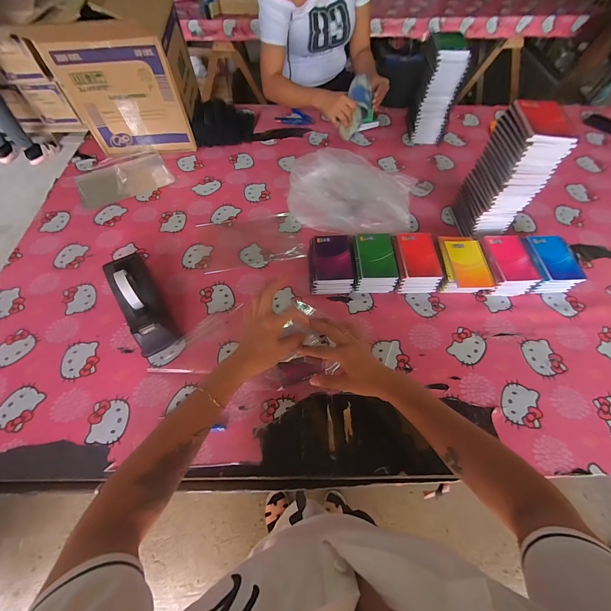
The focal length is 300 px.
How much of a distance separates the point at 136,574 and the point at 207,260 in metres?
0.62

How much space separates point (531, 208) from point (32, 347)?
135.4cm

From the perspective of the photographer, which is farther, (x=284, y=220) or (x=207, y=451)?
(x=284, y=220)

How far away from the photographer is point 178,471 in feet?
1.19

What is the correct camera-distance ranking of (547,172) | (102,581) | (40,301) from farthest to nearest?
(40,301)
(547,172)
(102,581)

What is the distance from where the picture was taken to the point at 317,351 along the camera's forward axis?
0.48 m

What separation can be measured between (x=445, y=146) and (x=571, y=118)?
527 mm

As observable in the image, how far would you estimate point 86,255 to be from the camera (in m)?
0.77

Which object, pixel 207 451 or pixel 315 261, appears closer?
pixel 207 451

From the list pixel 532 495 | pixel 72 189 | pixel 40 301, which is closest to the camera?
pixel 532 495

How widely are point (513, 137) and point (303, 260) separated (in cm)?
50.4

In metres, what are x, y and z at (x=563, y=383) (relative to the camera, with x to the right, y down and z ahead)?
(0.525, 0.158, 0.615)

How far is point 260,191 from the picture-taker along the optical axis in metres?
0.90

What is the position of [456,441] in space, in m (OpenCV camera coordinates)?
(0.199, 0.180, 0.398)

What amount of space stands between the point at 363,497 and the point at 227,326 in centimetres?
107.3

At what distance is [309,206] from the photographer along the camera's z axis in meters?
0.78

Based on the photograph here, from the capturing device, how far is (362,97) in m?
0.95

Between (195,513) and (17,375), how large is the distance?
936 millimetres

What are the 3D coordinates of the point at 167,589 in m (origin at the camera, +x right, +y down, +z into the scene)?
(-0.508, 1.048, 1.112)

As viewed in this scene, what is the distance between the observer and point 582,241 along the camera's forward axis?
0.83 m

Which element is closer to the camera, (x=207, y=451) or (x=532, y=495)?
(x=532, y=495)

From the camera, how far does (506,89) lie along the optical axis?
209.4 centimetres

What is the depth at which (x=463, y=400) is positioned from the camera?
0.59 m
